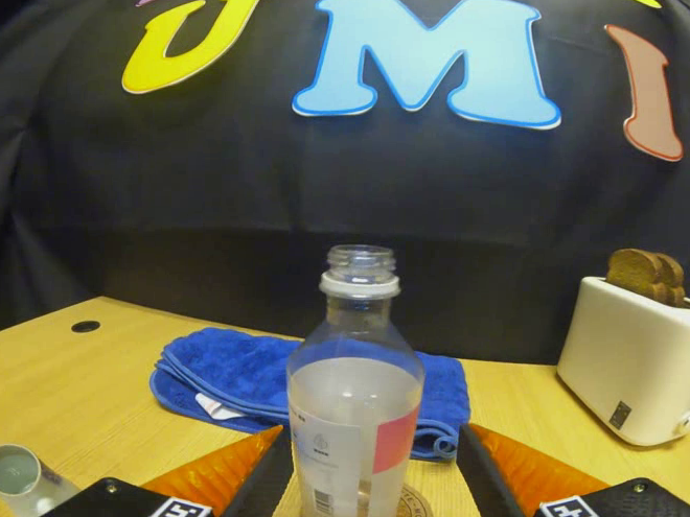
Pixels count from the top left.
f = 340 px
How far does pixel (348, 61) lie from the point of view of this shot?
42.9 centimetres.
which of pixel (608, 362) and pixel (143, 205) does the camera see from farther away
Pixel (143, 205).
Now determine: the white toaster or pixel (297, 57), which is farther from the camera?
Pixel (297, 57).
